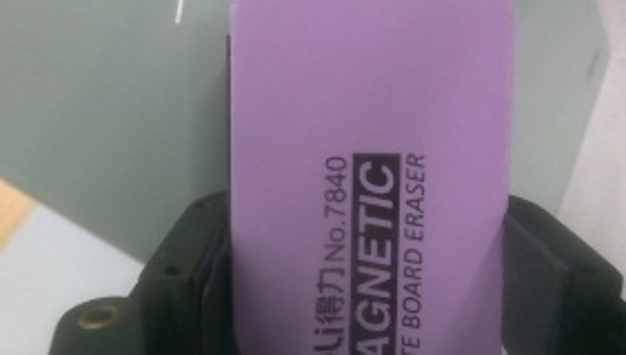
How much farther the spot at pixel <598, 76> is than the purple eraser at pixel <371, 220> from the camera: 16.1 cm.
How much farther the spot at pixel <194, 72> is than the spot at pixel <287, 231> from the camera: 3.6 cm.
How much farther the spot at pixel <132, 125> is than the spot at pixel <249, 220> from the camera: 2.8 cm.
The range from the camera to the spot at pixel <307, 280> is 8.4 cm.
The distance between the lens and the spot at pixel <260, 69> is 8.6 cm.
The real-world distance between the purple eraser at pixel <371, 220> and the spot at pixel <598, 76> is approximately 21.8 cm.
